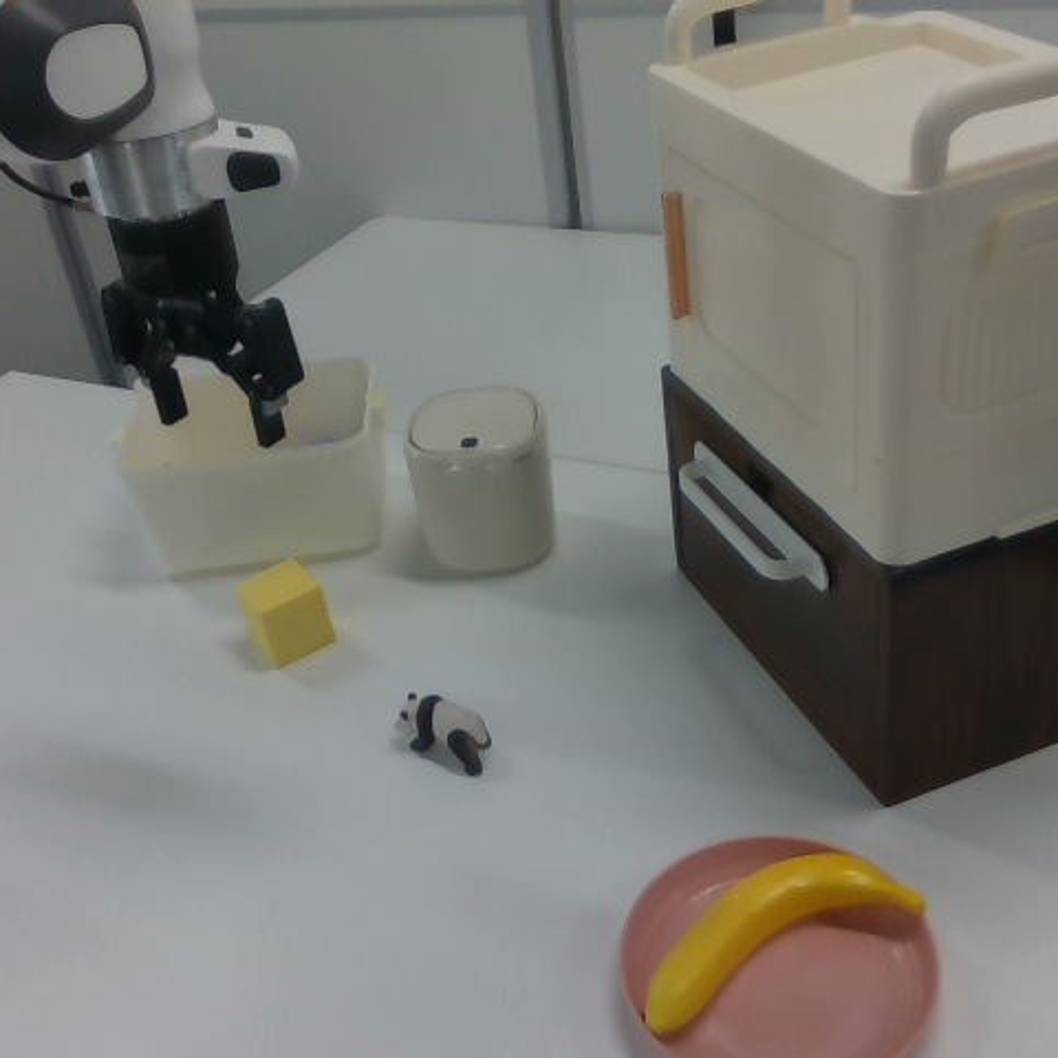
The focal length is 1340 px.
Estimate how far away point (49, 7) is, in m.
0.70
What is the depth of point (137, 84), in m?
0.74
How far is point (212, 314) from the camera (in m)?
0.87
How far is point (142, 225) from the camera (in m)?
0.85
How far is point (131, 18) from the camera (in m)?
0.74
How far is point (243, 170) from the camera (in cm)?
82.4
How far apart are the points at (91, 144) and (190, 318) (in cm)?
16.0
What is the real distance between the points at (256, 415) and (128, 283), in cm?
11.7
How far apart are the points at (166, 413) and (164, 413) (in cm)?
0.2
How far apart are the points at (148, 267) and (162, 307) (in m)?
0.05
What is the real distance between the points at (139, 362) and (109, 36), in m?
0.26
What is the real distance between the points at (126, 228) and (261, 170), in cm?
9.4
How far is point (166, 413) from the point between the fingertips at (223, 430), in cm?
4.6
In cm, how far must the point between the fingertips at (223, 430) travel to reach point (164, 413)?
4.7
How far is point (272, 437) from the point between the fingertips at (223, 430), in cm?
5.4
